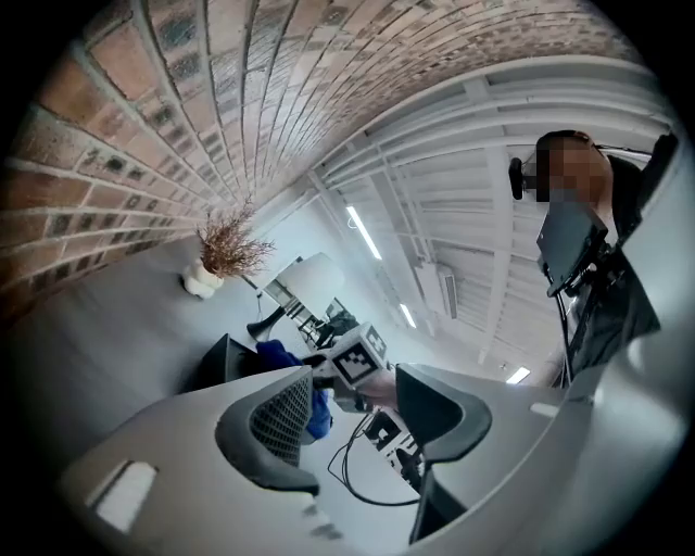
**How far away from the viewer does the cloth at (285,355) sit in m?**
Roughly 0.27 metres from the viewpoint.

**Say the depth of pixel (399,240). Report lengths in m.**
Roughly 2.76 metres from the viewpoint.

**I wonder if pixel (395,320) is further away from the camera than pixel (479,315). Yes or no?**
Yes

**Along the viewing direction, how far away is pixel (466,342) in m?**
About 3.90 metres.

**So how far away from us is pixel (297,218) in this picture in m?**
About 3.38 metres from the camera.

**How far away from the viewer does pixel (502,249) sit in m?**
The camera is 1.48 metres from pixel (502,249).

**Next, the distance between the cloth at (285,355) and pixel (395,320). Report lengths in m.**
It comes to 5.19 metres.

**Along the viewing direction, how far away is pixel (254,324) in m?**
That's 0.51 metres.

